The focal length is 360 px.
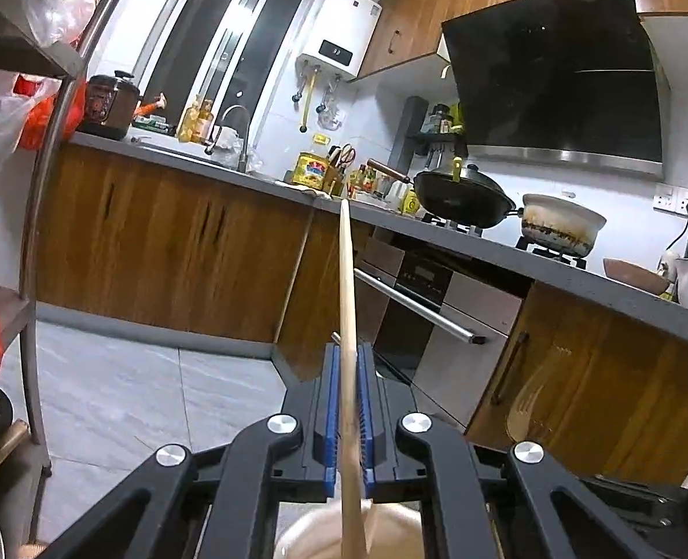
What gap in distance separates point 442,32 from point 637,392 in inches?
57.79

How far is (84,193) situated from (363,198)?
1.205 metres

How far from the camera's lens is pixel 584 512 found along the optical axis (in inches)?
1.79

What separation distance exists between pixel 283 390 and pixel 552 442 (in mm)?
1127

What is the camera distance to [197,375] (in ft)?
4.231

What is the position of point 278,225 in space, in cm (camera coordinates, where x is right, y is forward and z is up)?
(-27.2, 145.7, 22.4)

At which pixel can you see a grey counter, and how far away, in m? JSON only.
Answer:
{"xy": [552, 274], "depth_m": 0.535}

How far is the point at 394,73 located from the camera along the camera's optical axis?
158.4 centimetres

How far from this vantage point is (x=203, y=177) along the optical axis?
1.258 meters

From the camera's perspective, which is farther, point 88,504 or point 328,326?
point 328,326

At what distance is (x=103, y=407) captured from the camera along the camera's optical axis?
0.875m

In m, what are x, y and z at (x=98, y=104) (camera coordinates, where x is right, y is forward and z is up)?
(-0.976, 1.033, 0.683)

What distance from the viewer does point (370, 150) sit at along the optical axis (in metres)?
1.876

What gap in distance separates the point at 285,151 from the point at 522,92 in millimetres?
1293

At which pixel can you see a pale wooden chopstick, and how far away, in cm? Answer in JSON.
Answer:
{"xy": [346, 283], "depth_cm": 15.3}

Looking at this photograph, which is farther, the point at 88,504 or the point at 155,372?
the point at 155,372

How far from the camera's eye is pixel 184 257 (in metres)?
1.316

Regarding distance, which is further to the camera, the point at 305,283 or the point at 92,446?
the point at 305,283

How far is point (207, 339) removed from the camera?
4.780 feet
